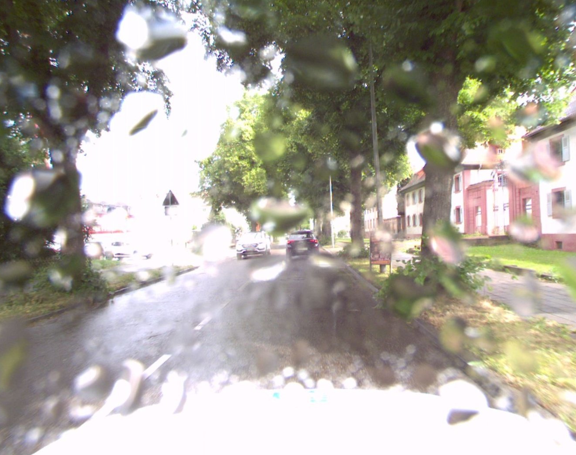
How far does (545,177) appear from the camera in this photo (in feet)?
84.0

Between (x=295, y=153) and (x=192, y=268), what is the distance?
2307cm

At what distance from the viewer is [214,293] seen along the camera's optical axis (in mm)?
10735

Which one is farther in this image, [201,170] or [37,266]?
[201,170]

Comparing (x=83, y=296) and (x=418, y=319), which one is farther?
(x=83, y=296)

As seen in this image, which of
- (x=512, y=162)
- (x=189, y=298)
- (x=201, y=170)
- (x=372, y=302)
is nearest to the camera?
(x=372, y=302)

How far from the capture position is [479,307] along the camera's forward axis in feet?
22.1

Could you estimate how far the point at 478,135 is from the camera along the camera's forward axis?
13.9 m

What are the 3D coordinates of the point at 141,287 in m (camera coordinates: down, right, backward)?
(1.87, -4.54, -13.39)

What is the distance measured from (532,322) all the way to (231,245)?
48.8 meters

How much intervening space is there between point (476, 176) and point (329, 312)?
35098 mm

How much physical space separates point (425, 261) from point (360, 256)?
38.8 ft

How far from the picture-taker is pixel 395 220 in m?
69.6

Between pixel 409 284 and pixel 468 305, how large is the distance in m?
1.06

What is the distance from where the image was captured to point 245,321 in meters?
7.32

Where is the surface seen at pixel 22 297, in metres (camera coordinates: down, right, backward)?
(1.48, -5.66, -9.31)

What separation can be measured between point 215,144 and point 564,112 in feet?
139

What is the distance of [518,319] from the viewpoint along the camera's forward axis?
232 inches

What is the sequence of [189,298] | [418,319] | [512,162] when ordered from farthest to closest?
[512,162] → [189,298] → [418,319]

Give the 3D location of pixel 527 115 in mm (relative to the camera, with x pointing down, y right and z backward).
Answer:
(-2752, 5998, -10424)

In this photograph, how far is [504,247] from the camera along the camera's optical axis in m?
23.7

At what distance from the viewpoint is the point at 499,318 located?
6.01m

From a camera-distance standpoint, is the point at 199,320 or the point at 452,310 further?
the point at 199,320
